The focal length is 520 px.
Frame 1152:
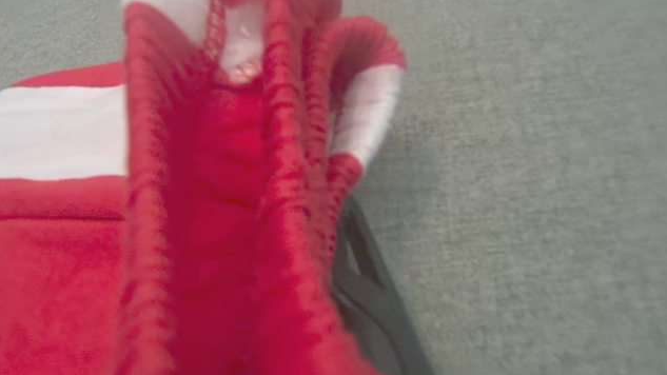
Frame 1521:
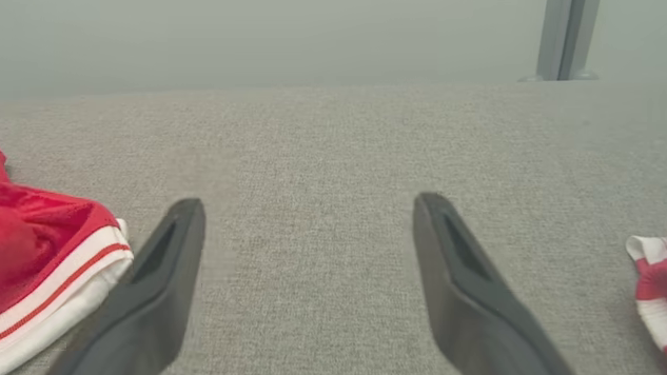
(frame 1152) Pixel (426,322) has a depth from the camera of 9.6 centimetres.
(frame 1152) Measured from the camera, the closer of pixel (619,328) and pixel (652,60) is pixel (619,328).
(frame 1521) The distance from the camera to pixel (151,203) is 29.1 centimetres.
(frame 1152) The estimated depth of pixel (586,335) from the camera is 8.8 centimetres.
